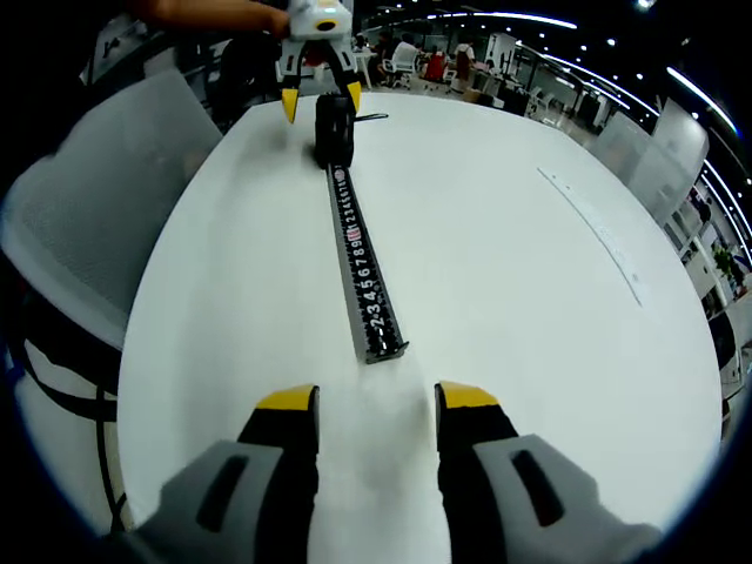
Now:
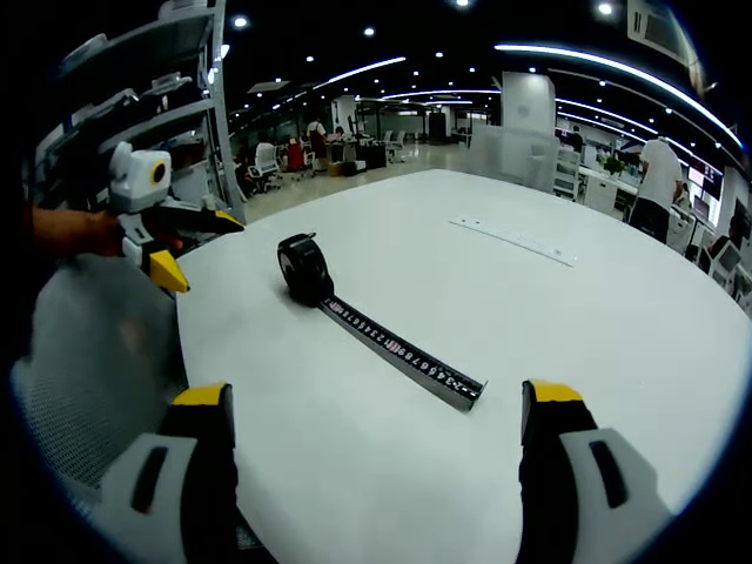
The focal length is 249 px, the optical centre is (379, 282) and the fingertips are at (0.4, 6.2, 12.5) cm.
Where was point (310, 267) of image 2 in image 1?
[332, 122]
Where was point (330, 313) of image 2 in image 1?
[330, 178]
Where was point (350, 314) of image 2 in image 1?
[345, 185]
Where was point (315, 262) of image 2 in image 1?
[338, 118]
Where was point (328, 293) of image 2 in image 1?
[343, 160]
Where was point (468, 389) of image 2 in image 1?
[384, 336]
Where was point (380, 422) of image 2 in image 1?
[270, 322]
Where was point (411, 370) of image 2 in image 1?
[346, 267]
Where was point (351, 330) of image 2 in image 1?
[333, 201]
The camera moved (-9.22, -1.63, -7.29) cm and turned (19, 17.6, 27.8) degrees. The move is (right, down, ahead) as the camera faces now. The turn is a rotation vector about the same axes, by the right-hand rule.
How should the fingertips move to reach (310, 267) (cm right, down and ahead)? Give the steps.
In image 1: (332, 122)
Lens distortion: too large to triangulate
Depth ≈ 31.1 cm
Right of the camera ≈ -8.8 cm
Down from the camera ≈ -2.0 cm
From the fingertips = (right, down, depth) − fingertips = (-8.8, -2.0, 31.1) − (0.4, 6.2, 12.5) = (-9.2, -8.2, 18.6) cm
Between the fingers? no
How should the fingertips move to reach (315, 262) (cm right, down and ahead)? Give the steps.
In image 1: (338, 118)
Lens distortion: too large to triangulate
Depth ≈ 31.4 cm
Right of the camera ≈ -8.2 cm
Down from the camera ≈ -2.6 cm
From the fingertips = (right, down, depth) − fingertips = (-8.2, -2.6, 31.4) − (0.4, 6.2, 12.5) = (-8.6, -8.8, 18.9) cm
Between the fingers? no
